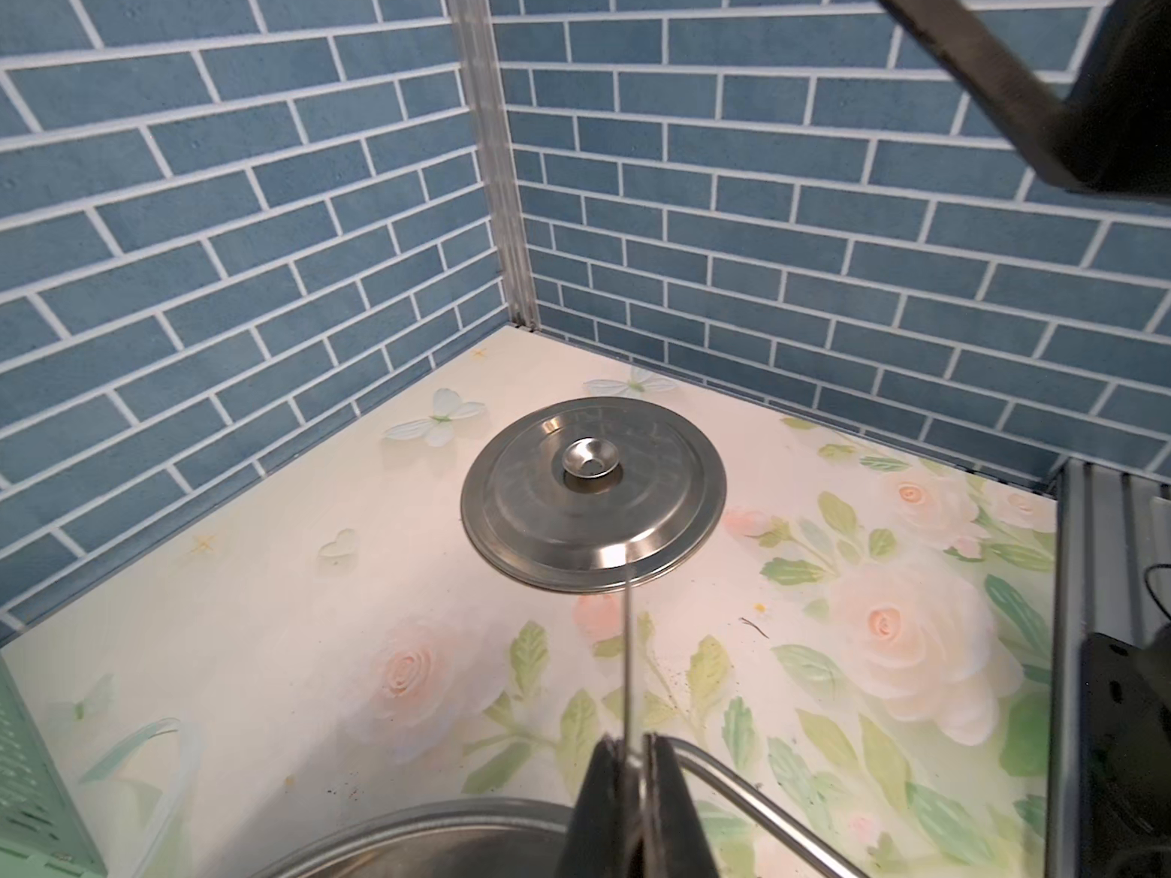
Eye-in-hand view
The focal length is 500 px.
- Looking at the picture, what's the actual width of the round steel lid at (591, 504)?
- 25.4 centimetres
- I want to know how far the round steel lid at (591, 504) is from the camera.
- 46.6 centimetres
